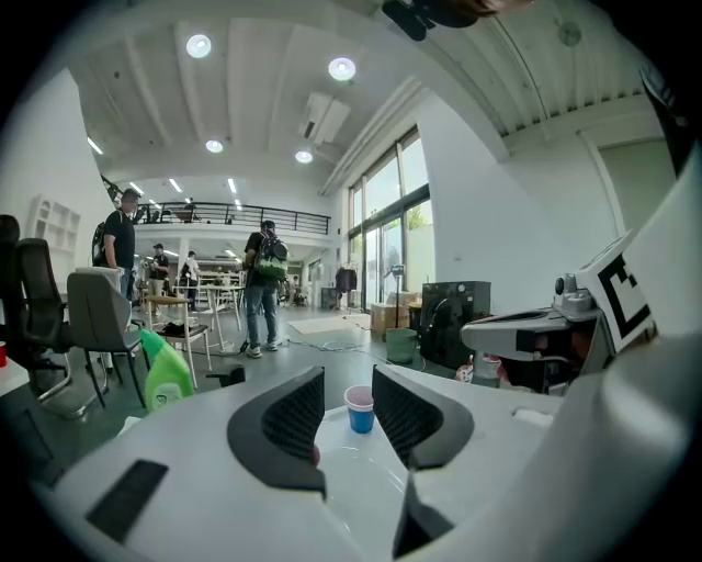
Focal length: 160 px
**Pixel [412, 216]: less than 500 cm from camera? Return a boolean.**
true

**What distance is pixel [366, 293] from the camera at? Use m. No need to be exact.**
The camera is 4.67 m from pixel [366, 293].

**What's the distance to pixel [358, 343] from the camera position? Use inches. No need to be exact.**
The depth is 88 in.

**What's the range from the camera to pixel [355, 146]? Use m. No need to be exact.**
3.84 m or so.

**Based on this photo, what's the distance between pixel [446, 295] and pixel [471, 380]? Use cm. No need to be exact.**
Straight line: 78 cm.

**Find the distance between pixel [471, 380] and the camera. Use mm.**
Pixel [471, 380] sits about 990 mm away.

